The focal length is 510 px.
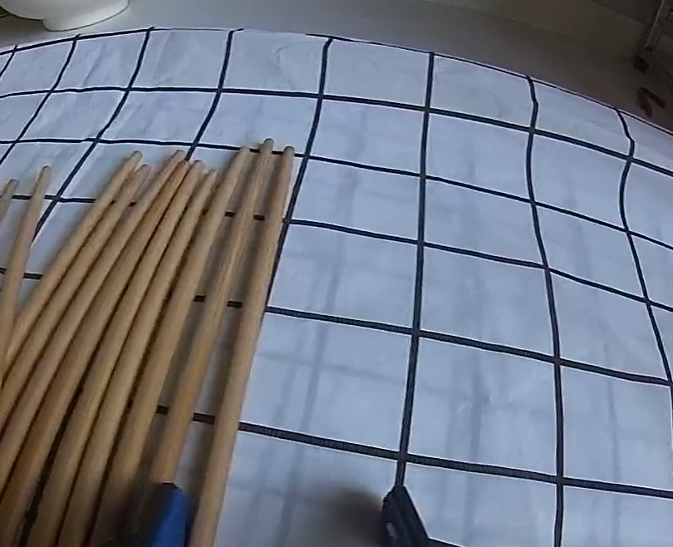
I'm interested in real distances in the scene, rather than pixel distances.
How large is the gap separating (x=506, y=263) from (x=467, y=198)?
3.5 cm

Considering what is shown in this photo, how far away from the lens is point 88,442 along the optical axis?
0.12 meters

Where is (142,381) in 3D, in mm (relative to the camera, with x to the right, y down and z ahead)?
(-53, 28, 130)

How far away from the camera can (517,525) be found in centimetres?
11.7

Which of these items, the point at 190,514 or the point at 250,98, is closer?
the point at 190,514

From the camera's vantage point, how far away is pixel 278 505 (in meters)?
0.12

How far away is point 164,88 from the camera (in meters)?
0.23

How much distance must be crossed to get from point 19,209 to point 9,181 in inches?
0.82

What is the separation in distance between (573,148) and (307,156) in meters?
0.12

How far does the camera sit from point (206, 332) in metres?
0.14

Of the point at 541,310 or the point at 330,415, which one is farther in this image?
the point at 541,310

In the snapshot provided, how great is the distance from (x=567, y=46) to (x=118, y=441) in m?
0.40

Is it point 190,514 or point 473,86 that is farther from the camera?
point 473,86

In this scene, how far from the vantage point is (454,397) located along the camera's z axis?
0.14 metres

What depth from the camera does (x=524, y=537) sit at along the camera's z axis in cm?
11.5

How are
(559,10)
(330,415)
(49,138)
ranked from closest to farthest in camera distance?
(330,415), (49,138), (559,10)

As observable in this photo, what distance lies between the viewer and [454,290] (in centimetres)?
16.6

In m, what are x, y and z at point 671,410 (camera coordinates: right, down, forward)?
(0.116, 0.039, 0.143)

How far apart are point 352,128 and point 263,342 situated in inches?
4.47

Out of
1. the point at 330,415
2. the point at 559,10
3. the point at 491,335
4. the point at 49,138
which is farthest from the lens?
the point at 559,10

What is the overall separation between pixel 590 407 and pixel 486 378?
0.04 m

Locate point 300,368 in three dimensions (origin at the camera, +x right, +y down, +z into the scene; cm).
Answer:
(-1.0, 2.7, 14.2)

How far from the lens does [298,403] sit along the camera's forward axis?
0.444ft
